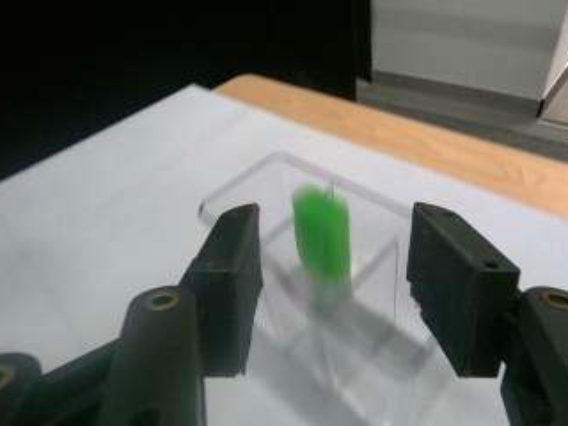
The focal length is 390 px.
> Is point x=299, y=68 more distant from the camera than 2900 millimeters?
No.
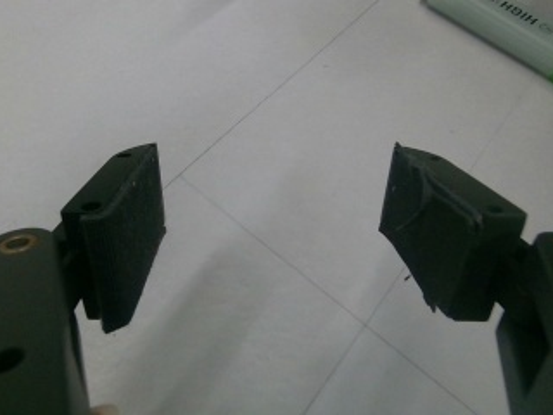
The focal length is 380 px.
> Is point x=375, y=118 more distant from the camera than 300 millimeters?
No.
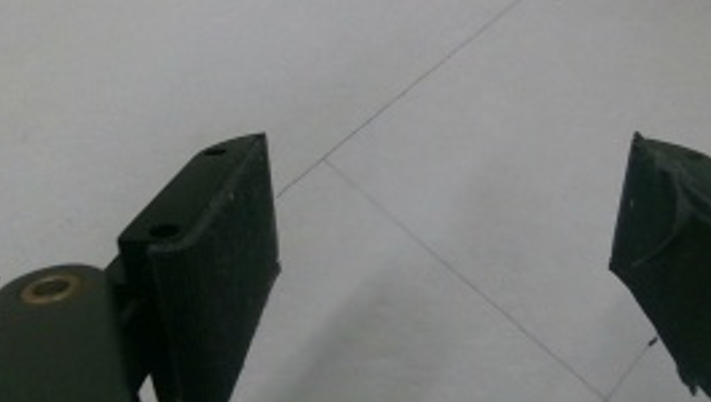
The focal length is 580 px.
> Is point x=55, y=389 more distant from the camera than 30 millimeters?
Yes.
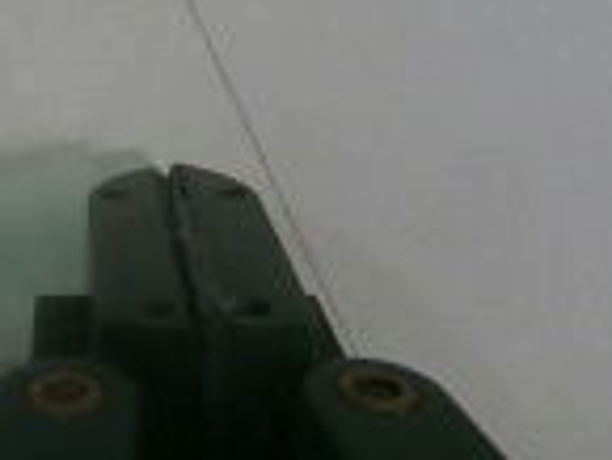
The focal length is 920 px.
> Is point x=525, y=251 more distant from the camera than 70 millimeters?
Yes.
